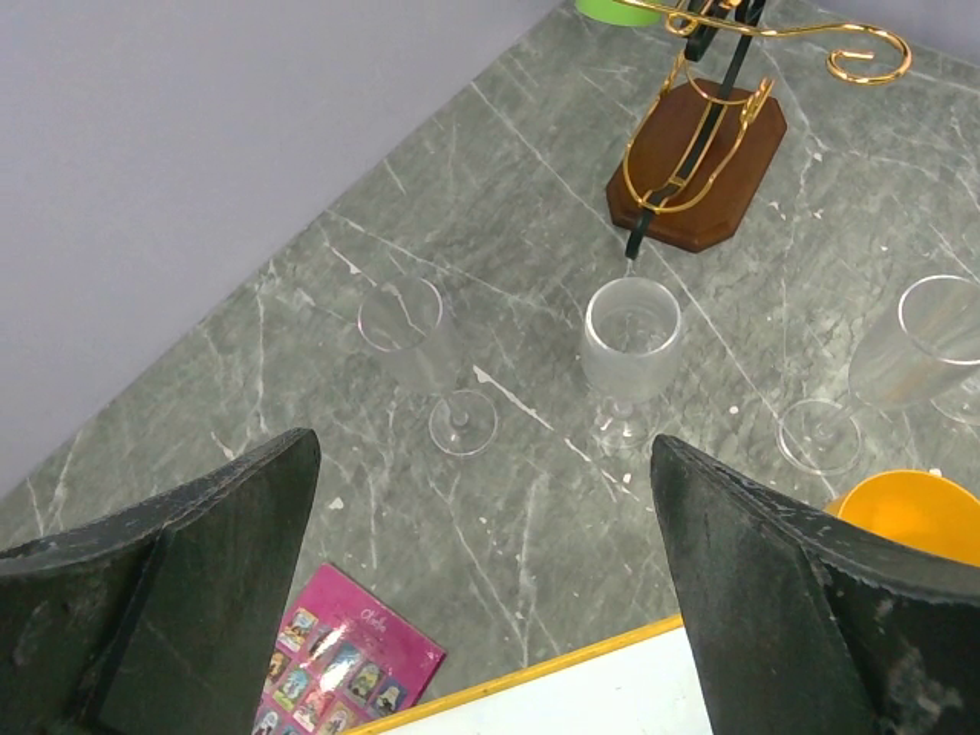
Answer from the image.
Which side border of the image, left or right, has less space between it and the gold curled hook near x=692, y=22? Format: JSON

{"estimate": "right"}

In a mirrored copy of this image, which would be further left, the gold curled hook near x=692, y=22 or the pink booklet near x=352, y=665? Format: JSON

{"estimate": "the gold curled hook"}

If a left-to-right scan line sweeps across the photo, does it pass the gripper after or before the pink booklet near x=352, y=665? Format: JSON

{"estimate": "after"}

